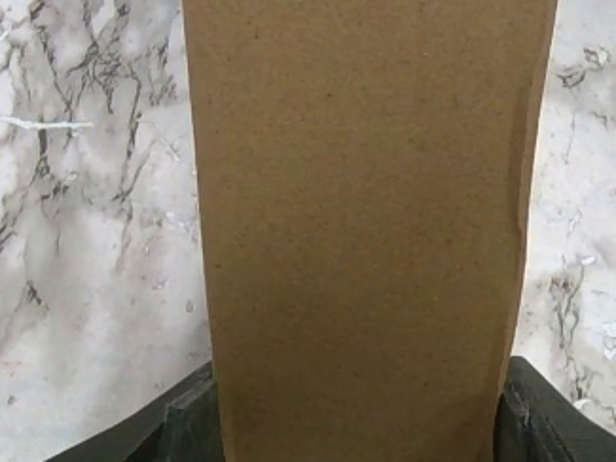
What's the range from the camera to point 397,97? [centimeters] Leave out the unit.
10.6

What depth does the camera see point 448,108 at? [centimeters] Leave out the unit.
10.6

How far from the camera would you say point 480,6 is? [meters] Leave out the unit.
0.100

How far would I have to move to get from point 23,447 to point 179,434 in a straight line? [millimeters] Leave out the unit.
140

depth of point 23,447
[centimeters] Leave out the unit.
22.5

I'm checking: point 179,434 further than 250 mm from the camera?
No.

